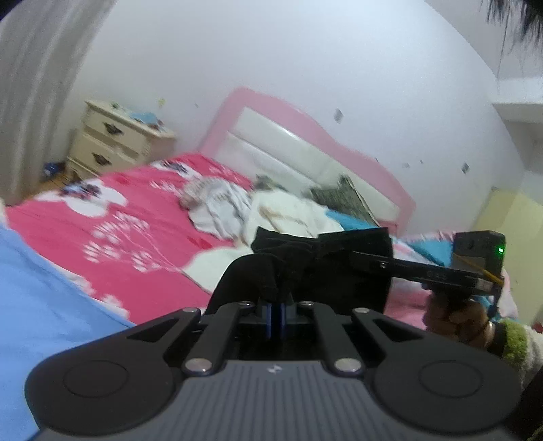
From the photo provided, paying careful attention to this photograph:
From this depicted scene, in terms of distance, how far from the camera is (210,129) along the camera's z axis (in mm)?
1448

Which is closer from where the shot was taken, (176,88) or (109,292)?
(109,292)

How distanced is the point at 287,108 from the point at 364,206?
2.533 feet

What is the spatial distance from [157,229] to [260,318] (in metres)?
0.482

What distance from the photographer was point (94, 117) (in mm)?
1046

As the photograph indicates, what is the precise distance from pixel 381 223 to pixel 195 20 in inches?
74.44

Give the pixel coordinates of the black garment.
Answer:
[339, 258]

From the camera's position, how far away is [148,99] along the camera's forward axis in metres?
1.367

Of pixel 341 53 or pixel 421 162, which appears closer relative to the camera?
pixel 341 53

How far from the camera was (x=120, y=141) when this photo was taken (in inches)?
43.83

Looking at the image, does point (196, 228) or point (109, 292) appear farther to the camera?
point (196, 228)

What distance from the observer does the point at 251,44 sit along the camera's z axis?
4.358 feet

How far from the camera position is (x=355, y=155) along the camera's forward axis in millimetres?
1550

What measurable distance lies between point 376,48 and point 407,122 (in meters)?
0.589

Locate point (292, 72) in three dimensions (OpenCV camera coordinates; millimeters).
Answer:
(119, -1023, 1406)

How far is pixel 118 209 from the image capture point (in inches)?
18.47

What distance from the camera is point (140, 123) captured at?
3.659ft

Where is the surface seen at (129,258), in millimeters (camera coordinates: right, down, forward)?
(-241, 45, 374)
